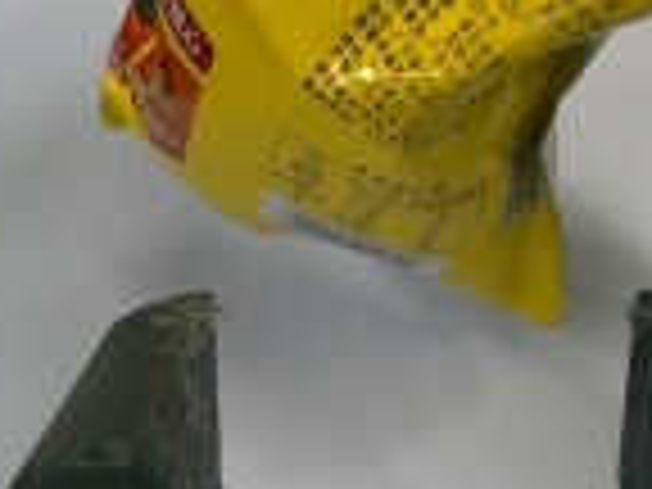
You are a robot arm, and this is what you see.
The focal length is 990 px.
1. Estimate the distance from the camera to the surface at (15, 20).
35.9 cm
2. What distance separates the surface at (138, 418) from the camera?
7.9 cm
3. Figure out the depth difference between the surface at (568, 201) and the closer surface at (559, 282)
3.8 cm
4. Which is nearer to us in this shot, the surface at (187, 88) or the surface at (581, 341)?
the surface at (187, 88)
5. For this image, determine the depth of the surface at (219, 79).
15.7 cm
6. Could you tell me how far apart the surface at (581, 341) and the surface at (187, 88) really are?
9.6 cm
